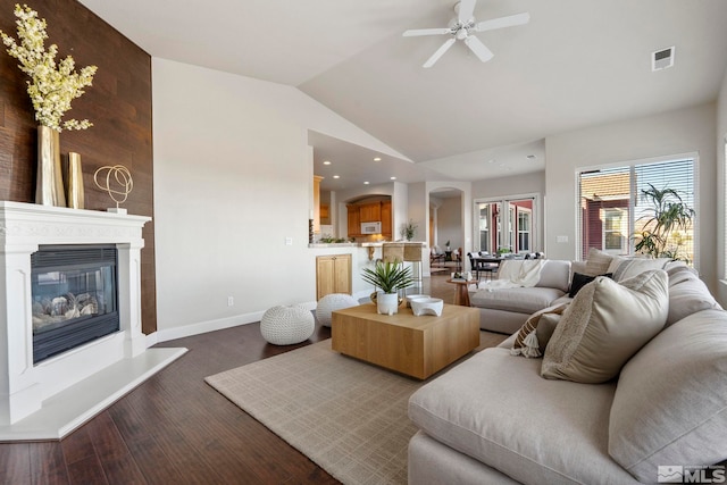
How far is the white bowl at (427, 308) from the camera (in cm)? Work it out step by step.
Edges: (410, 305), (443, 306)
True size ≈ 29.1 cm
Size in the image = √((443 - 410)² + (306 - 305)²) = 33 px
Focal length ≈ 320 px
Depth = focal length · true size / size in the image = 320 · 29.1 / 33 = 282.2 cm
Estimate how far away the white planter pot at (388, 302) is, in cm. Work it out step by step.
Edges: (387, 293), (387, 315)
True size ≈ 20.2 cm
Size in the image = 315 - 293 = 22 px
Depth = focal length · true size / size in the image = 320 · 20.2 / 22 = 293.8 cm
